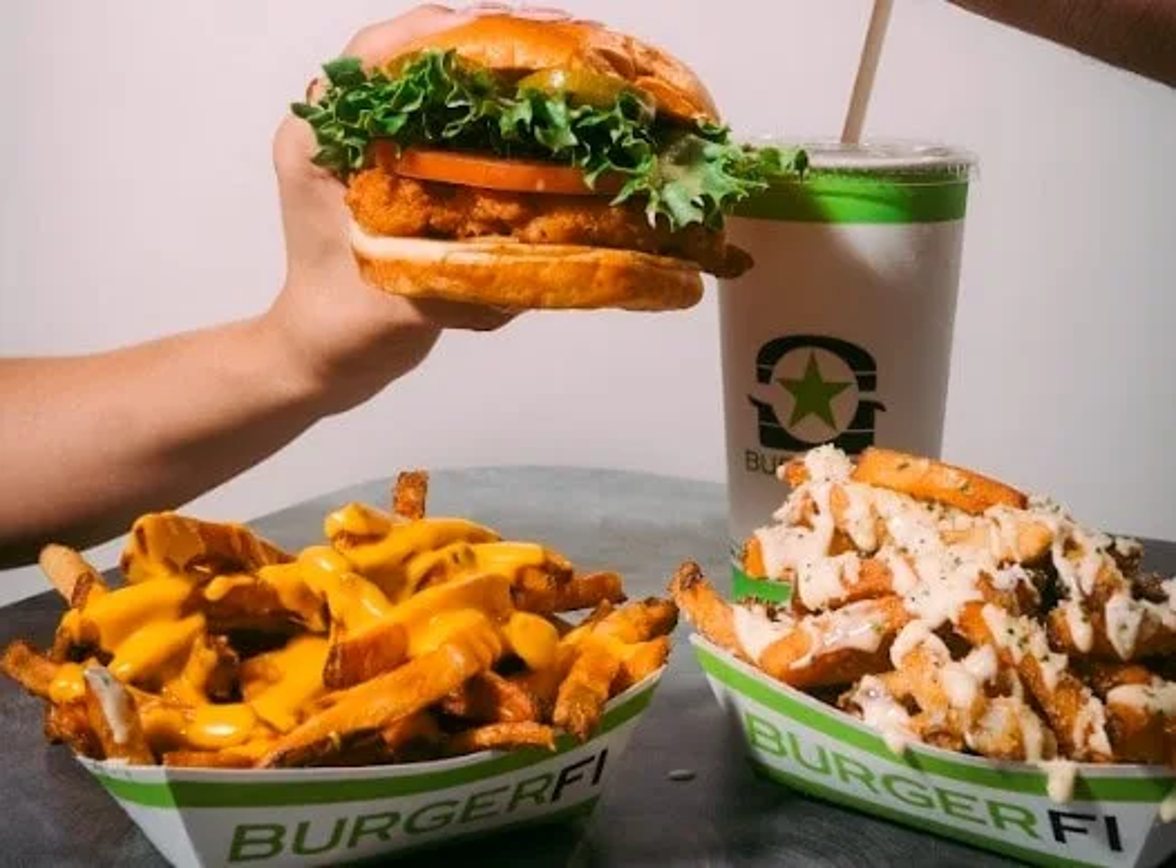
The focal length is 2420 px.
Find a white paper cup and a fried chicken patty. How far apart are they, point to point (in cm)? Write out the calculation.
White paper cup: pixel (839, 314), depth ≈ 80.7 cm
Fried chicken patty: pixel (530, 218), depth ≈ 73.6 cm
Difference across the image ≈ 10.5 cm
Depth difference = 80.7 - 73.6 = 7.1 cm
Straight-line distance = √(difference across the image² + depth difference²) = √(10.5² + 7.1²) = 12.7 cm
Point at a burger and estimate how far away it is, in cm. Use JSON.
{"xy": [535, 166], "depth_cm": 72.9}
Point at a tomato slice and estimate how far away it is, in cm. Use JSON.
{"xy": [492, 171], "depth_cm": 72.9}
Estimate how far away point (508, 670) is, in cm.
63.3
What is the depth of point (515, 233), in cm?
73.6
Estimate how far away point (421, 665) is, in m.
0.598
